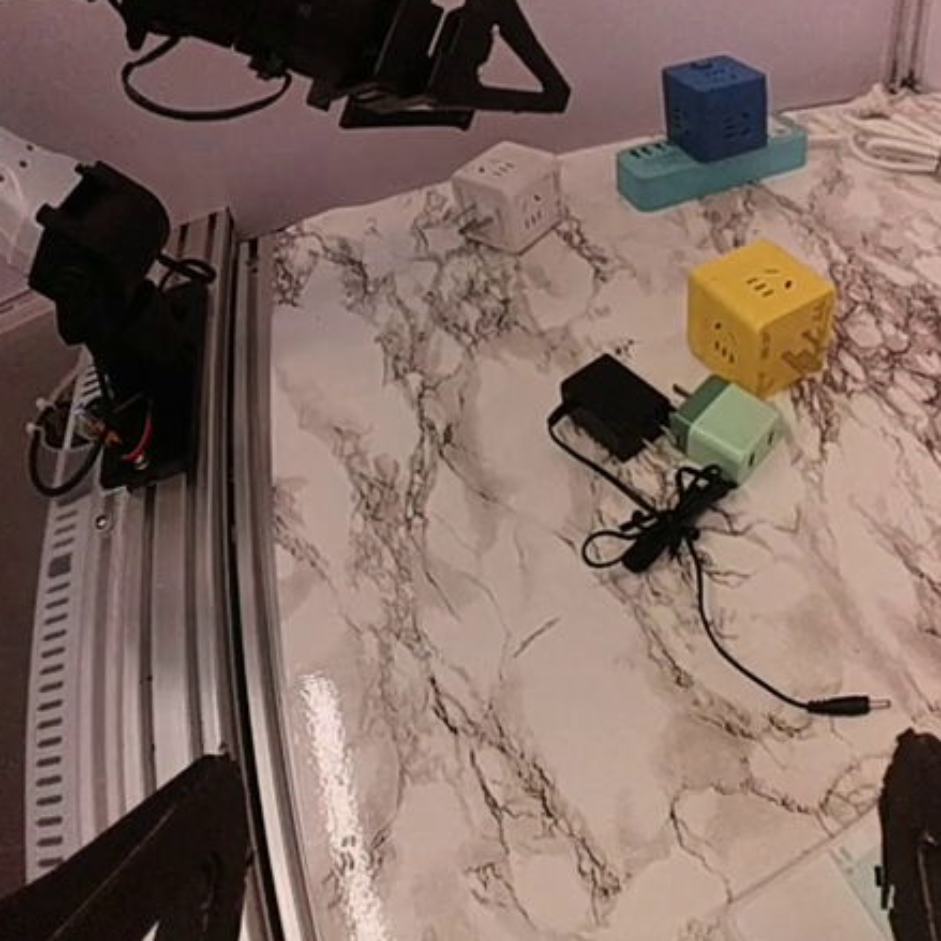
Operator: how far do the fingers have to go forward to get to the yellow cube
(in millimeters)
Robot: Something like 288mm.
Operator: The green adapter at (x=727, y=429), left of the hand or right of it?
Robot: Right, that's it.
Operator: Left or right: which way must the jaws travel to line up with the black adapter at (x=614, y=404)?
Robot: Pretty sure it's right.
Operator: The yellow cube, left or right of the fingertips, and how much (millimeters)?
Robot: 107mm right or so.
Operator: how far in front of the tool tip is the green adapter at (x=727, y=429), along the approach
(in millimeters)
Robot: The green adapter at (x=727, y=429) is 258mm ahead.
